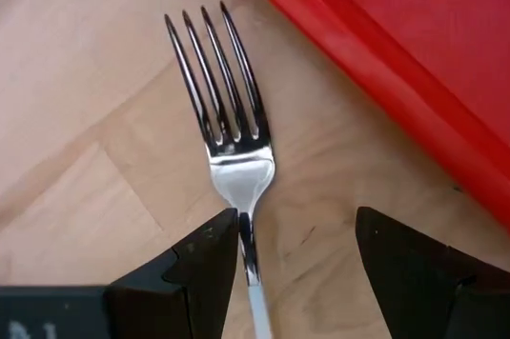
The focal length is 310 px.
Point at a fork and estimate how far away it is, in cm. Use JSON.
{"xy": [238, 149], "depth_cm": 12.0}
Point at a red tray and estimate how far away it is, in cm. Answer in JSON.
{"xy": [457, 58], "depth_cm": 10.6}
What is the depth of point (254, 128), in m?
0.12
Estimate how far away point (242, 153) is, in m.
0.12
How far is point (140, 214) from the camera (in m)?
0.13
